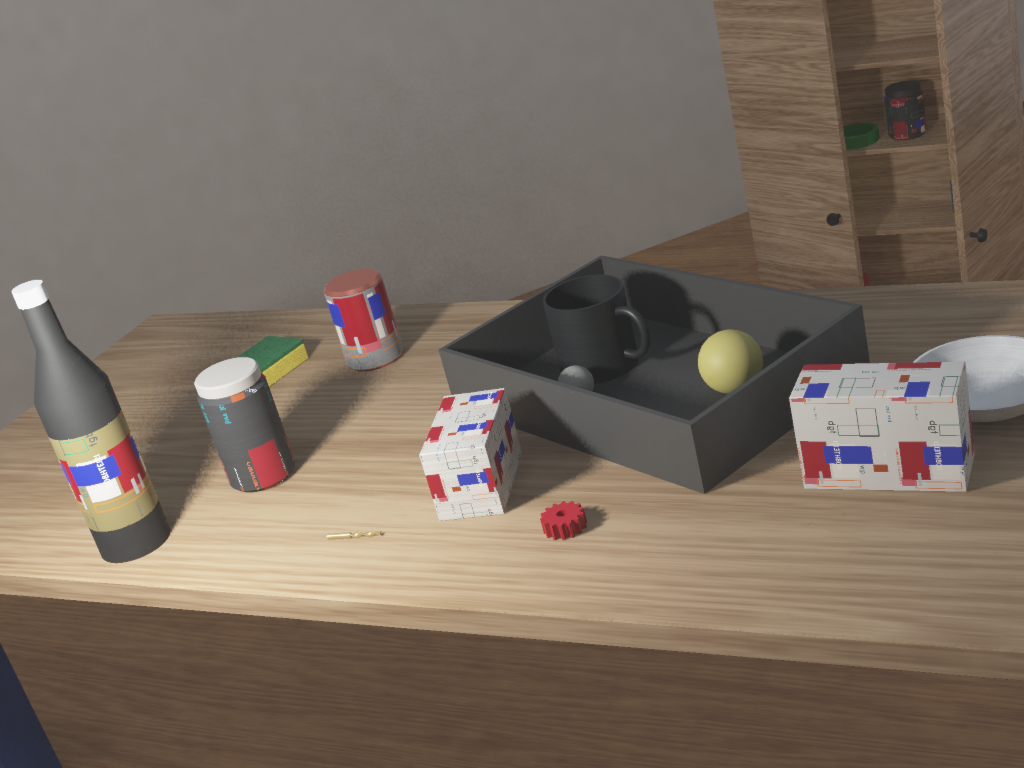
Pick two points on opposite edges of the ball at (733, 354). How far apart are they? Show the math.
Real size ≈ 6.5 cm
Opposite edges: (702, 377), (754, 340)
Size in pixels = √((754 - 702)² + (377 - 340)²) = 64 px
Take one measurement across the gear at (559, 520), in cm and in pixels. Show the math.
Real size ≈ 4.1 cm
Opposite edges: (542, 525), (585, 515)
Size in pixels = √((585 - 542)² + (525 - 515)²) = 44 px
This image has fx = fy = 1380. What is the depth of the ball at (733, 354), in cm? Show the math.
Depth = focal length · real size / size in pixels = 1380 · 6.5 / 64 = 140.2 cm
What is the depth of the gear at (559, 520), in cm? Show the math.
Depth = focal length · real size / size in pixels = 1380 · 4.1 / 44 = 128.6 cm
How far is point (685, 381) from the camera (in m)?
1.489
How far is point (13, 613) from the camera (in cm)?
316.6
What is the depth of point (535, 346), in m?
1.623
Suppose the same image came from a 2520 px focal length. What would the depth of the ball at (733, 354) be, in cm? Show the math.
Depth = focal length · real size / size in pixels = 2520 · 6.5 / 64 = 255.9 cm
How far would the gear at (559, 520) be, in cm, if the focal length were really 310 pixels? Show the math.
Depth = focal length · real size / size in pixels = 310 · 4.1 / 44 = 28.9 cm
